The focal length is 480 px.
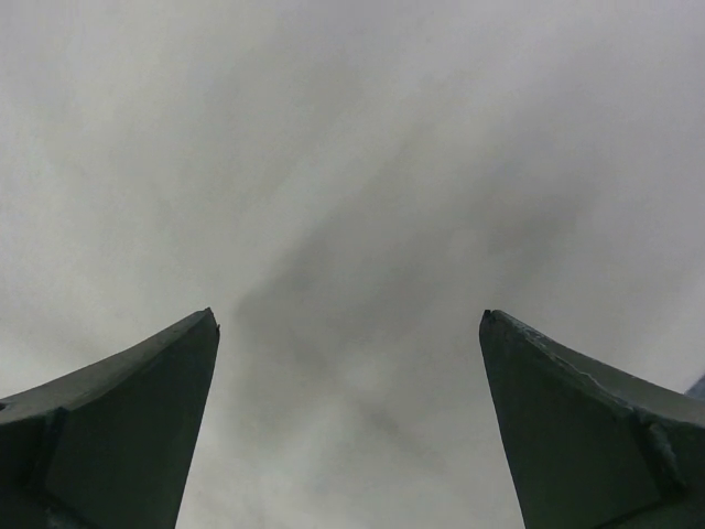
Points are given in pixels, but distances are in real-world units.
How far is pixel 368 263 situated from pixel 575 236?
0.075m

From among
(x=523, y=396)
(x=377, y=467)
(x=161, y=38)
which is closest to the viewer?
(x=523, y=396)

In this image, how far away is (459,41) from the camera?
0.158 meters

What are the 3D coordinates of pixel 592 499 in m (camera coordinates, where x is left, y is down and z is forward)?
(-0.041, 0.040, 0.081)

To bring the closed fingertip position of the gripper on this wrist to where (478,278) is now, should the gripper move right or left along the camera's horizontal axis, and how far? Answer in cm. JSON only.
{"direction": "right", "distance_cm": 4.7}

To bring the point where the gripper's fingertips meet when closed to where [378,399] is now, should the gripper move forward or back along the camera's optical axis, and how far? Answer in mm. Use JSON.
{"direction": "forward", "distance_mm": 28}

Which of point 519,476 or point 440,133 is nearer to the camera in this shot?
point 519,476

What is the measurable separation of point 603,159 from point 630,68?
0.031 meters

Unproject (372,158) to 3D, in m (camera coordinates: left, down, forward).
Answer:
(-0.007, -0.036, 0.163)

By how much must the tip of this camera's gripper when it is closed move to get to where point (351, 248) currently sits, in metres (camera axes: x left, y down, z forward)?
(-0.001, -0.023, 0.018)

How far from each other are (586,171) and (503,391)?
8.8 centimetres

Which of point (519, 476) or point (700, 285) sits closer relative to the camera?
point (519, 476)

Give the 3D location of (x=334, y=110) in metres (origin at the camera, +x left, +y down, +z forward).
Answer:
(0.006, -0.052, 0.160)

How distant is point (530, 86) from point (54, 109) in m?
0.160

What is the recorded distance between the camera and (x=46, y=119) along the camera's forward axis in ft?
0.518

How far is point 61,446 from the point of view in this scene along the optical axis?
0.070 m

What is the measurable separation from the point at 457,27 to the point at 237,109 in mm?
78

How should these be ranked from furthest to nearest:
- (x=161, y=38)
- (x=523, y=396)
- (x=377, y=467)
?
(x=377, y=467) > (x=161, y=38) > (x=523, y=396)

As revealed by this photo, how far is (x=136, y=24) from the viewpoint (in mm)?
154

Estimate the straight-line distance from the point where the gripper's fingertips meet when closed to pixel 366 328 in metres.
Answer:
0.025

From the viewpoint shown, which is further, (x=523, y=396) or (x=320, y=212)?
(x=320, y=212)

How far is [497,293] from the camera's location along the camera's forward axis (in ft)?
0.565

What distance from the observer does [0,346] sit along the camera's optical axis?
0.556ft

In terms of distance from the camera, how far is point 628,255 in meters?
0.171

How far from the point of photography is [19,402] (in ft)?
0.258

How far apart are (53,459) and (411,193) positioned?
128mm

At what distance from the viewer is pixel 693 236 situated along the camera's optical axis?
0.171 metres
